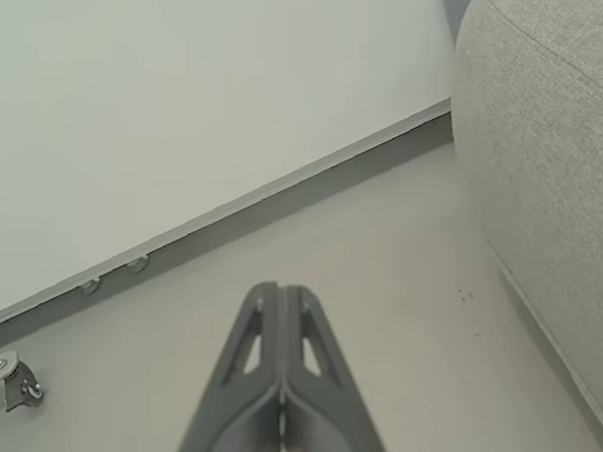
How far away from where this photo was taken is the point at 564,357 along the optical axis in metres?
0.415

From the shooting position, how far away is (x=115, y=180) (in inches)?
29.20

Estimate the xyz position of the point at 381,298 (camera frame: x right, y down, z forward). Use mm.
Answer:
(94, 85, 674)

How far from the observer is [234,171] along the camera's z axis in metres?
0.766

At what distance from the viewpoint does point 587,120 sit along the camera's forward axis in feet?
0.966

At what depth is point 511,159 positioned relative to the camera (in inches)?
14.21

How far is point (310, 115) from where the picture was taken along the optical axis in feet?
2.415

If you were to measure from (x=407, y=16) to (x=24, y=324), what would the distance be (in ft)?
2.499

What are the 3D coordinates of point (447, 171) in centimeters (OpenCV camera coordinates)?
(19.3, -7.2, 77.8)

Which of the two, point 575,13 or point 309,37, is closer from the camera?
point 575,13

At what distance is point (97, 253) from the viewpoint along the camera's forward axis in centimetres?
80.7

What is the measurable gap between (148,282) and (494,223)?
1.909 ft

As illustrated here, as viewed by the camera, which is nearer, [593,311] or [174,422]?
[593,311]

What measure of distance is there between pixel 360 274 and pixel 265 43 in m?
0.297

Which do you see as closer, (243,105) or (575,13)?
(575,13)

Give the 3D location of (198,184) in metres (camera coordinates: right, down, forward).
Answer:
(-0.139, -0.056, 0.767)

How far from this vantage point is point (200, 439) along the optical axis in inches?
2.75

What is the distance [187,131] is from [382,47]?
0.848 ft

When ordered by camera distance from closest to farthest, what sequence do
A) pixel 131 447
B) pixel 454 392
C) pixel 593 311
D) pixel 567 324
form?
1. pixel 593 311
2. pixel 567 324
3. pixel 454 392
4. pixel 131 447

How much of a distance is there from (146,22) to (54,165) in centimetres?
22.3

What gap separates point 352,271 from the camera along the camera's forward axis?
72.1cm

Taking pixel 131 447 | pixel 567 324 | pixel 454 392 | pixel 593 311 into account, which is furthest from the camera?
pixel 131 447

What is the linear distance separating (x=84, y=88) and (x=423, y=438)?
0.532 metres
